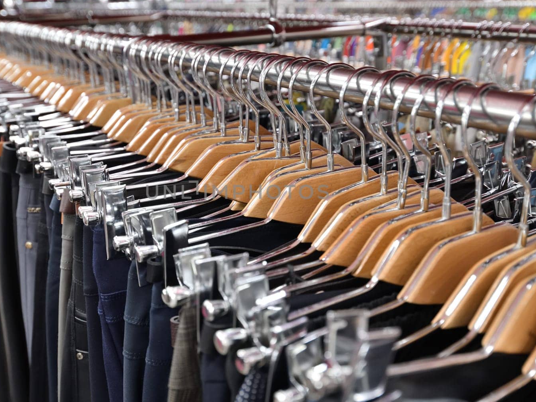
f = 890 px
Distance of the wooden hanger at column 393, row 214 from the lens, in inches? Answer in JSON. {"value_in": 30.6}
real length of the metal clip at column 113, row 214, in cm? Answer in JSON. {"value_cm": 6.8}
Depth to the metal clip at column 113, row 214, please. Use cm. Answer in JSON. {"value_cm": 83.0}
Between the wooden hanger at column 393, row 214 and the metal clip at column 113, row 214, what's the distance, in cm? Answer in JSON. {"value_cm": 25.7}
